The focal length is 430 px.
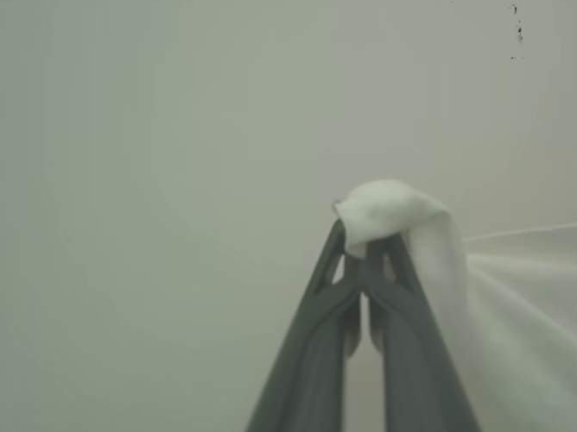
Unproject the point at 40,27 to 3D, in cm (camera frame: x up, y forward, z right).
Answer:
(16.2, 39.9, -20.9)

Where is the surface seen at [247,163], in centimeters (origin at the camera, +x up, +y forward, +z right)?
(4.7, 38.8, -3.5)

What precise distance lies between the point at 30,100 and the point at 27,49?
4.6cm

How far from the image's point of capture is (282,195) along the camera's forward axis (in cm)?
38.9

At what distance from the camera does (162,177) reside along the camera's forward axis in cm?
39.3

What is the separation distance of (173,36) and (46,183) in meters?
0.162

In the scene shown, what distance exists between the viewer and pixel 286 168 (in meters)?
0.385

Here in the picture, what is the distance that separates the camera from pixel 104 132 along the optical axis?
390 millimetres

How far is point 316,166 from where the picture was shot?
379 mm

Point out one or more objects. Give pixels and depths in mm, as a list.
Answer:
- plain pale wall (180, 70): 389 mm

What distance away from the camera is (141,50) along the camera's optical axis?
390 mm

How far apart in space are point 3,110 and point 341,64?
11.16 inches

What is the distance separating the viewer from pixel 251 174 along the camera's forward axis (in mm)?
389

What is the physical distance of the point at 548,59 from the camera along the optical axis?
0.380m

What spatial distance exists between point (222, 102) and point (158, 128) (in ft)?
0.188
